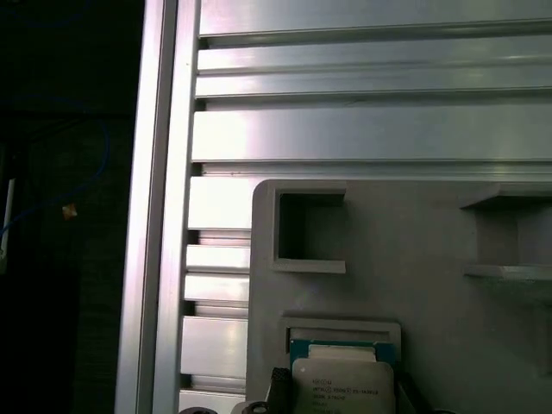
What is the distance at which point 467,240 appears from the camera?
17.6 cm

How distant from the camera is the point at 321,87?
18.9 centimetres

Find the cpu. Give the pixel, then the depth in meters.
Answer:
(344, 391), 0.138 meters

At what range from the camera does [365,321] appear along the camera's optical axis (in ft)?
0.572

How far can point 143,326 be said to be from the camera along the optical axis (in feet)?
0.607

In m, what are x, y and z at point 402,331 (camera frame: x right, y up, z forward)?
(0.065, -0.061, 0.174)

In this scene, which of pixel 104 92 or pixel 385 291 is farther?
pixel 104 92

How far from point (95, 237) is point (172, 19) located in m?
1.056

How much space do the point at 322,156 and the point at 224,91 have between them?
0.067 meters

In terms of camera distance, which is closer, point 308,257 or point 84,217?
point 308,257

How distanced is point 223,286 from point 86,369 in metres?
1.148

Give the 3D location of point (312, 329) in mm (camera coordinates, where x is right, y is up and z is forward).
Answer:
(18, -59, 170)

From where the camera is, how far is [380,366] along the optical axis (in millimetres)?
140

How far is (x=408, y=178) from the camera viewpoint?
0.183 meters

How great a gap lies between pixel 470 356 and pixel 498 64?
0.158m

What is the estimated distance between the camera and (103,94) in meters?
1.143

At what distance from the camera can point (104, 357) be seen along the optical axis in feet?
3.518

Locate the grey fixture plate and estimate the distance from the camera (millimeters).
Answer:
(423,294), 175 millimeters
